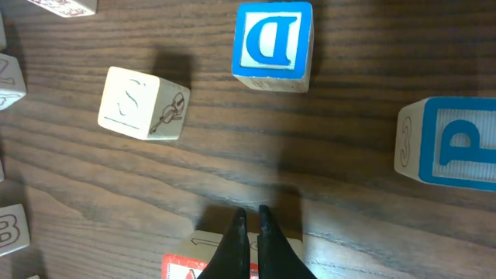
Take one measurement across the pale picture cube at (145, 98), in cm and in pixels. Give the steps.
True span ~ 3.0 cm
Edge pixels: (136, 138), (151, 75)
Span in the image = sqrt((151 - 136)**2 + (138 - 75)**2) = 65 px
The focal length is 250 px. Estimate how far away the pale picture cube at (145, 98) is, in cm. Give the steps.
Distance = focal length * true span / span in the image = 250 * 3.0 / 65 = 11.5 cm
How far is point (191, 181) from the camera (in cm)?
14.2
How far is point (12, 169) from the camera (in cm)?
18.2
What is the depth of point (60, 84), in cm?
17.0
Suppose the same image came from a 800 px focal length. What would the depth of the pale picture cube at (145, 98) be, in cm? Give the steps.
Distance = focal length * true span / span in the image = 800 * 3.0 / 65 = 36.9 cm
